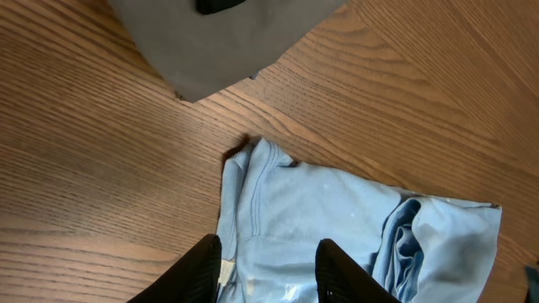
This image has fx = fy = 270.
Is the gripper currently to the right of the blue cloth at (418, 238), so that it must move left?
no

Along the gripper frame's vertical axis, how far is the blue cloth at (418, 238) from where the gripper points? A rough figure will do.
down by 18 cm

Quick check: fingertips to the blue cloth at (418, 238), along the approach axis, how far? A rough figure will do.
20 cm

